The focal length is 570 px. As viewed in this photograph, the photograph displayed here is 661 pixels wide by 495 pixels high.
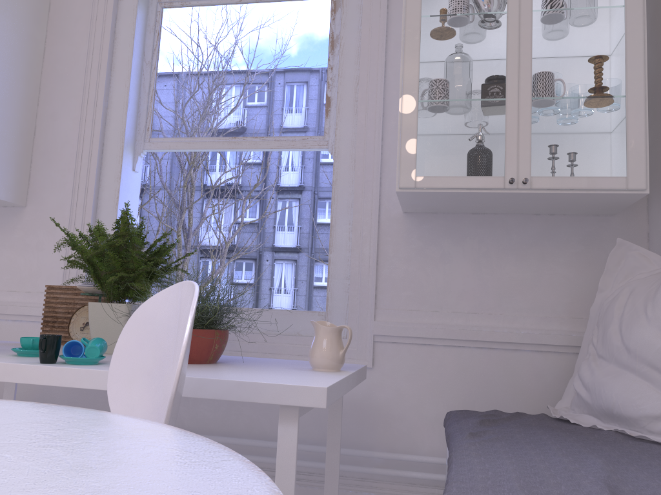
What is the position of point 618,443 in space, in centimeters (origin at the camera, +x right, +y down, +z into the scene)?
(79, 54, 157)

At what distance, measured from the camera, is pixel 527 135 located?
1949 millimetres

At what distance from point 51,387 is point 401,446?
1.59 metres

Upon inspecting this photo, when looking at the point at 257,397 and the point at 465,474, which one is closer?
the point at 465,474

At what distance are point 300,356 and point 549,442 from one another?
112 centimetres

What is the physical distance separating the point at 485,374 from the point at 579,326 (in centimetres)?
40

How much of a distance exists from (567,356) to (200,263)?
14.9 ft

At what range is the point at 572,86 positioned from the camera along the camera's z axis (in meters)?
1.94

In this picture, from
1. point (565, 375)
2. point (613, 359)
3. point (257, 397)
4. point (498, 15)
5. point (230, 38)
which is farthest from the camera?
point (230, 38)

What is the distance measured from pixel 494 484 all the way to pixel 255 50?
90.6 inches

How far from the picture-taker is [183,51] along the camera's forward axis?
2.86 m

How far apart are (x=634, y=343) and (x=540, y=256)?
0.60 metres

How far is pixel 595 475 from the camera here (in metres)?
1.16

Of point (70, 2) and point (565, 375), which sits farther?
point (70, 2)

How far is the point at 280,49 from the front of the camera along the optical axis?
2.76 metres

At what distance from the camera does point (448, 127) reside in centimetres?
200

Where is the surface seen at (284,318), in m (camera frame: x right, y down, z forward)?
(-0.20, 0.31, 2.47)

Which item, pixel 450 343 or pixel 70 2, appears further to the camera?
pixel 70 2

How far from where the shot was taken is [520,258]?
2283mm

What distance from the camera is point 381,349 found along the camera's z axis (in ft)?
7.68

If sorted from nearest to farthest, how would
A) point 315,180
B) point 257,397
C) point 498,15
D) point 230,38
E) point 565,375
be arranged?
point 257,397
point 498,15
point 565,375
point 230,38
point 315,180

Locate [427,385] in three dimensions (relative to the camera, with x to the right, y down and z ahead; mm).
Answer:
(386, 553, 2288)

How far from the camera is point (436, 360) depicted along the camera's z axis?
229cm
